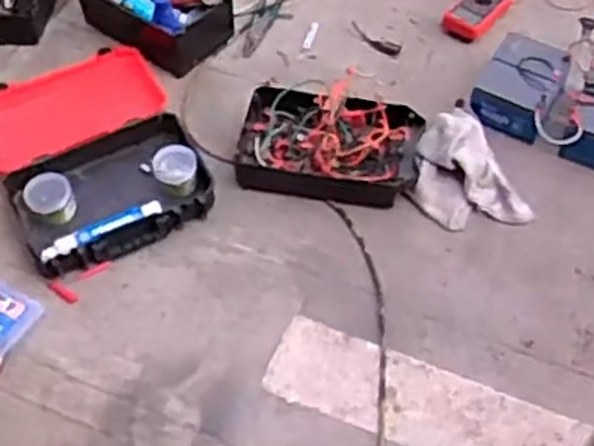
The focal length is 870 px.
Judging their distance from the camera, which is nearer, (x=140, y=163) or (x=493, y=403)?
(x=493, y=403)

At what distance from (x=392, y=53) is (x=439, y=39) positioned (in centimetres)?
10.9

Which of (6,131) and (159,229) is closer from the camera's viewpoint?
(159,229)

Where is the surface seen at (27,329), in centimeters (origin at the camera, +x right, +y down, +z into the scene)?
(-45.3, 17.6, 151.8)

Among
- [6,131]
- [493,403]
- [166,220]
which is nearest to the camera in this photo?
[493,403]

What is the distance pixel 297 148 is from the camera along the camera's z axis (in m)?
1.66

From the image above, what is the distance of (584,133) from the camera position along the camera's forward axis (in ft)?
5.37

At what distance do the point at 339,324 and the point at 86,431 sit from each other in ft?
1.45

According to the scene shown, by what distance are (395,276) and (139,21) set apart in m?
0.75

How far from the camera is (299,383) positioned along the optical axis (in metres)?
1.47

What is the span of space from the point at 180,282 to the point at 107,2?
63.7cm

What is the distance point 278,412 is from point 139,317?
29.8 centimetres

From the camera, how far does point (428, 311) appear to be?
1.53 meters

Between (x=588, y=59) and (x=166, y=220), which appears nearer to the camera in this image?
(x=166, y=220)

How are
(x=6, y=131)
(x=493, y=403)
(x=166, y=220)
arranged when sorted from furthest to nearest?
1. (x=6, y=131)
2. (x=166, y=220)
3. (x=493, y=403)

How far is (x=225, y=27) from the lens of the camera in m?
1.84

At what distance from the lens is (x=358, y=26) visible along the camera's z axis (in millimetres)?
1896

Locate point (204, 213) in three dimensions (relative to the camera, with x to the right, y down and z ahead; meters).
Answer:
(-0.170, -0.020, 1.621)

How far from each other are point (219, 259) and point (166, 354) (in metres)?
0.20

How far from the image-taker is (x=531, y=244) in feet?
5.25

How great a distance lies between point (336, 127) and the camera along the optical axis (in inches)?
65.79

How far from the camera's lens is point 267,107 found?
1733mm

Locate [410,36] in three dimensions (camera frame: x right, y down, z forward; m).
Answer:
(0.250, -0.409, 1.884)
